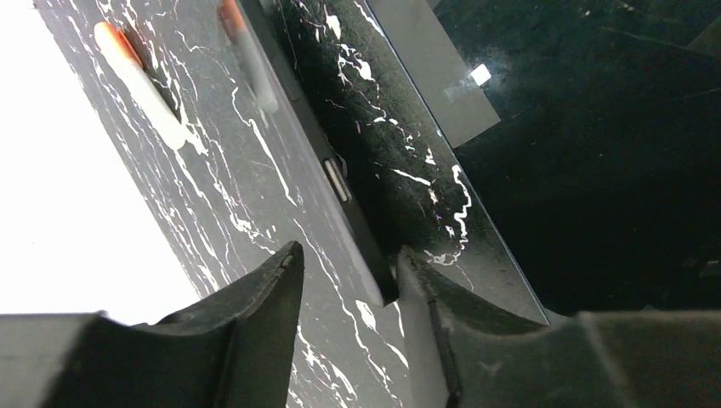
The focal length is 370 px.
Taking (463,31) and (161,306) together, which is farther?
(161,306)

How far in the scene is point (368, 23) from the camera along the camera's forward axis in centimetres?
13.0

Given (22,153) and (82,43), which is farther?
(22,153)

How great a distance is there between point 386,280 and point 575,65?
92 millimetres

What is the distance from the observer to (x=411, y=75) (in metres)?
0.124

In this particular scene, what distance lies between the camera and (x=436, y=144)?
13.0 cm

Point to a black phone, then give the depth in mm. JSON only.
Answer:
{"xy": [360, 228], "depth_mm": 139}

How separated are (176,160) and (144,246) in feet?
0.753

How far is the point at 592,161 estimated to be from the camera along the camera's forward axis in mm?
94

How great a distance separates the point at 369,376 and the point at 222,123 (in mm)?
190

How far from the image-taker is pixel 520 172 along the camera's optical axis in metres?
0.109

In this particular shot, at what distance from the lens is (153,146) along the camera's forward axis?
0.368 m

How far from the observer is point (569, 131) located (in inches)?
3.76

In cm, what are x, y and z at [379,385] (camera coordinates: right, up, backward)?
(1.6, -11.2, -23.1)

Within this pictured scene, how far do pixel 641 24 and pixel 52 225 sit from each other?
585 millimetres

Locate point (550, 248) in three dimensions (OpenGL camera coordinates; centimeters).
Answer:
(6.0, -1.3, -11.2)

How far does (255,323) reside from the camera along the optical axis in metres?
0.081

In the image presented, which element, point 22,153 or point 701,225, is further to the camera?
point 22,153
